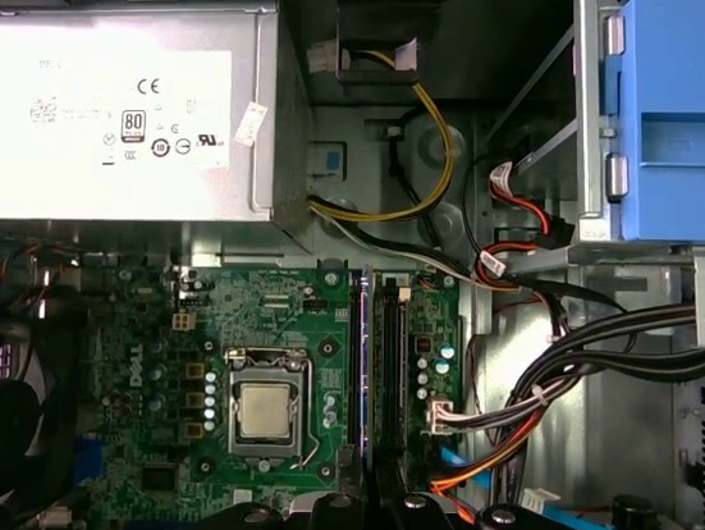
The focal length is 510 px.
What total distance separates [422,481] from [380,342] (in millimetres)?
85

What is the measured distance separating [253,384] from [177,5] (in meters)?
0.209

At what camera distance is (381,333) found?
0.307 meters

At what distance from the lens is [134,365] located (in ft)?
1.033

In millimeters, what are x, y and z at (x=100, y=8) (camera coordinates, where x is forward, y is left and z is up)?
(182, 92, 94)

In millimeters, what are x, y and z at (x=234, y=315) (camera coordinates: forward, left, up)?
(316, 74, -32)

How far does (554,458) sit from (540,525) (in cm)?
26.5

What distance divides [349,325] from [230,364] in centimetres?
7.7

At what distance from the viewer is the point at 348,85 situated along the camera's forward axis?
188mm

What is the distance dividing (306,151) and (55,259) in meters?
0.153

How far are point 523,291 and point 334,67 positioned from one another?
0.182m

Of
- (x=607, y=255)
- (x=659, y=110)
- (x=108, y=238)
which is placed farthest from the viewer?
(x=108, y=238)

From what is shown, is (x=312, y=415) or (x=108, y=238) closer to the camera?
(x=108, y=238)

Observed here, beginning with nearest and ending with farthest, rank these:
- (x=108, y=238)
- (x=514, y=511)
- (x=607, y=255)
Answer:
(x=514, y=511), (x=607, y=255), (x=108, y=238)

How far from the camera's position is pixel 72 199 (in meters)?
0.179

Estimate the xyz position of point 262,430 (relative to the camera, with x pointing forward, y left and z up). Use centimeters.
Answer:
(30.6, 5.4, -10.1)

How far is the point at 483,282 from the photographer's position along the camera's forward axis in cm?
29.8

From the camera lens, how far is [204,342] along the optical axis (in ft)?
1.034

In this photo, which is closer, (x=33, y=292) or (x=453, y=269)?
(x=33, y=292)

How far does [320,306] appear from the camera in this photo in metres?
0.313

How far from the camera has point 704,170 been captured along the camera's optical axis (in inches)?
6.44

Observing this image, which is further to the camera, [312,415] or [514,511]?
[312,415]

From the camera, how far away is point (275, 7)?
181mm
